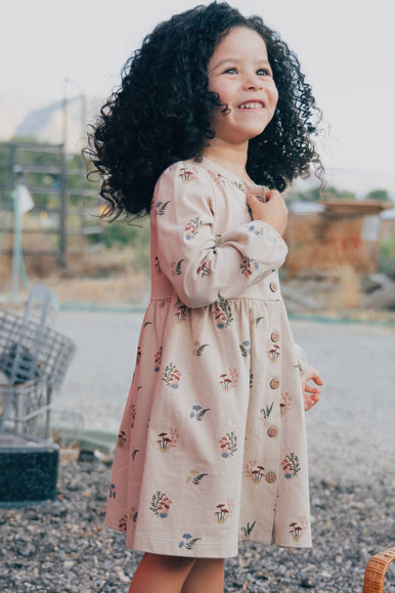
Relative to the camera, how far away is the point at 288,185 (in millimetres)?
2340

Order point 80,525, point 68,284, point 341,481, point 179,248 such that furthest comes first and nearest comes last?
point 68,284 → point 341,481 → point 80,525 → point 179,248

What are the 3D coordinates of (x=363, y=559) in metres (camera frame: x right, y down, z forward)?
(0.52, 0.83, 3.12)

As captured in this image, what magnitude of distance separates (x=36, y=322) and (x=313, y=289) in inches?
395

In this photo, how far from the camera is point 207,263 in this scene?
1.77 metres

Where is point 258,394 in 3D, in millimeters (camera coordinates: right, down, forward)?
(115, 185, 1883)

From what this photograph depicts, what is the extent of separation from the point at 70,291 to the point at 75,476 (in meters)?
11.1

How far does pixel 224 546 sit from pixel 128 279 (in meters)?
13.8

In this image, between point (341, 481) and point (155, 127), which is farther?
point (341, 481)

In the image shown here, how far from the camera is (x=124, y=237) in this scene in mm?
17033

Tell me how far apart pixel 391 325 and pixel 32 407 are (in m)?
8.54

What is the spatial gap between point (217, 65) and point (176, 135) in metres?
0.16

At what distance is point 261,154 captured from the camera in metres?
2.23

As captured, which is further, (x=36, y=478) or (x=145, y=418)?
(x=36, y=478)

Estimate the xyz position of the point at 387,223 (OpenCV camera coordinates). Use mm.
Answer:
(2902, -1111, 15315)

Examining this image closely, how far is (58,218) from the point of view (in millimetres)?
16147

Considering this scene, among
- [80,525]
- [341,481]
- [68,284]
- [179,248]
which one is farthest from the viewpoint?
[68,284]

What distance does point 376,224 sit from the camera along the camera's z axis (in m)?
14.9

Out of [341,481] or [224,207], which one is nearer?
[224,207]

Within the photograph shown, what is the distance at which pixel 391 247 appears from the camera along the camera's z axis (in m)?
14.7

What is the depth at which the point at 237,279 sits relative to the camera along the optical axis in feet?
5.87

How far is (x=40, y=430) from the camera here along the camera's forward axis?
428 centimetres

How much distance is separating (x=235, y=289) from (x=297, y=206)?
43.9ft
